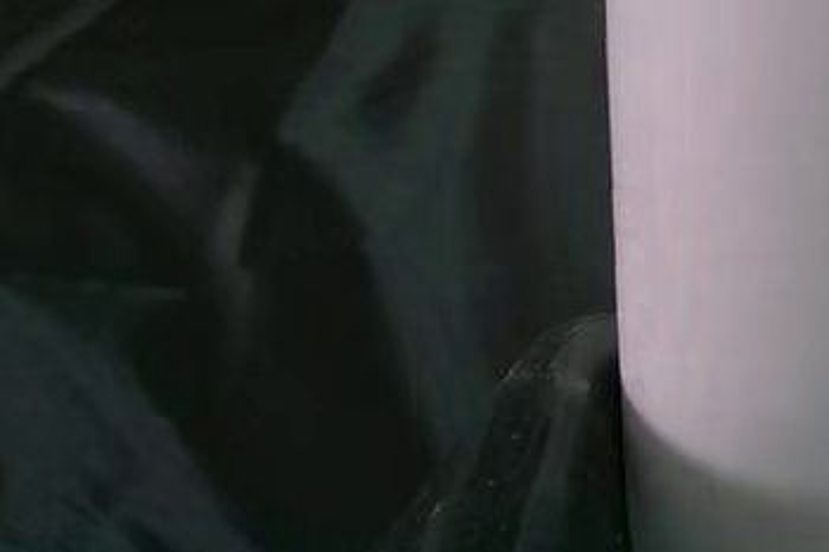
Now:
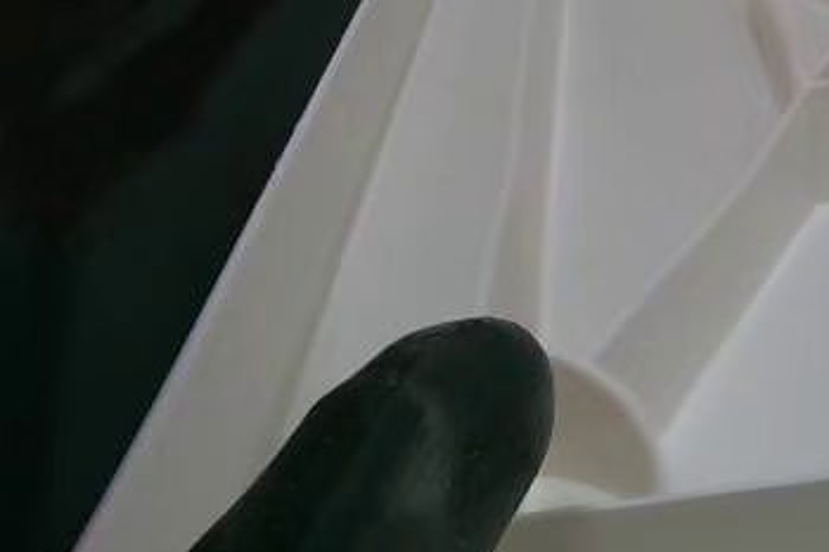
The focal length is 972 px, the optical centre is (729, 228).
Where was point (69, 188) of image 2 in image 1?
[234, 269]
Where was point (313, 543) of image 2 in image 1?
on the gripper
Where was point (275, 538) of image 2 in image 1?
on the gripper
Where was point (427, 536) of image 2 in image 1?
on the gripper
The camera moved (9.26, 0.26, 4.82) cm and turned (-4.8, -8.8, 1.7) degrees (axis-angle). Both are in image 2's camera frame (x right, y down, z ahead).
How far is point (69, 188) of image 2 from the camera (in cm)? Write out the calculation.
In image 1: (234, 269)
Lens distortion: small
With the camera's turn undone = (234, 269) rotated by (4.8, 8.8, -1.7) degrees = (410, 199)
Parallax in x = 410 - 69 = 341 px
Pixels from centre = 410 - 729 = -319 px
Depth = (focal length * move right - pixels from centre * move ahead) / parallax = (972 * 9.26 - (-319) * 4.82) / 341 = (9000.72 - (-1537.58)) / 341 = 10538.3 / 341 = 30.9 cm
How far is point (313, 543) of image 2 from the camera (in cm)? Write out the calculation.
In image 1: it moves with the camera, so can't triangulate
Depth by eye: about 6.1 cm
